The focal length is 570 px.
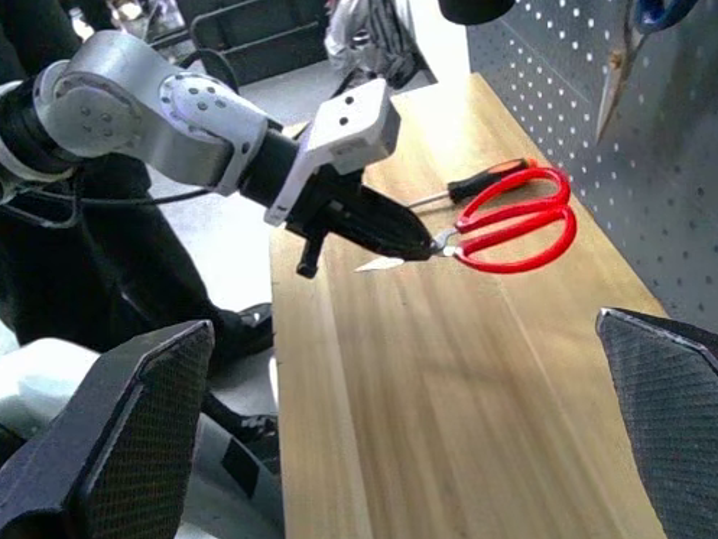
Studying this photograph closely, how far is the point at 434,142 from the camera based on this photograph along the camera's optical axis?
64.8 cm

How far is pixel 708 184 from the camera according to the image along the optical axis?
330 millimetres

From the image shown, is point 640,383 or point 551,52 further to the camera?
point 551,52

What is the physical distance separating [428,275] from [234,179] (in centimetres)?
20.0

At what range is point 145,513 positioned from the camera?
7.1cm

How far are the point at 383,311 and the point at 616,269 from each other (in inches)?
7.31

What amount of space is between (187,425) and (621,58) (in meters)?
0.319

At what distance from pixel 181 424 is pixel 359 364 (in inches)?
13.77

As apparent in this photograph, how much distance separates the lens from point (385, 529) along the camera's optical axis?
33.4 centimetres

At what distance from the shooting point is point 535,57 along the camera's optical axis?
0.540 meters

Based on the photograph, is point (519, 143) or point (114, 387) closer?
point (114, 387)

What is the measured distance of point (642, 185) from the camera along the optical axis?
1.332ft

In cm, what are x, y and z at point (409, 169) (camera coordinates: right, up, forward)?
(5.3, 10.6, 61.6)

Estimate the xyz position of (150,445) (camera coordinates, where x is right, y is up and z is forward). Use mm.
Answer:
(-27, -23, 74)

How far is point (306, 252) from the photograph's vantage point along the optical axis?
373 mm

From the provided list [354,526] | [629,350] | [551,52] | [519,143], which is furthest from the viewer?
[519,143]

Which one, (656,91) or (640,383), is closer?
(640,383)

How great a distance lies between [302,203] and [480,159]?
30.8 cm

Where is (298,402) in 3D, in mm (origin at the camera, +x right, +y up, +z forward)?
(-45, -98, 417)

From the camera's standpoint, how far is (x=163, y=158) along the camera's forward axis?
338mm

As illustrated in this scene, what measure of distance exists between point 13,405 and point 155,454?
16.49 inches

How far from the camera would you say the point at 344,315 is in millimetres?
473

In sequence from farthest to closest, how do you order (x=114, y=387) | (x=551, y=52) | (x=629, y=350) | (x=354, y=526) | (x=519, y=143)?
(x=519, y=143) > (x=551, y=52) > (x=354, y=526) > (x=629, y=350) > (x=114, y=387)
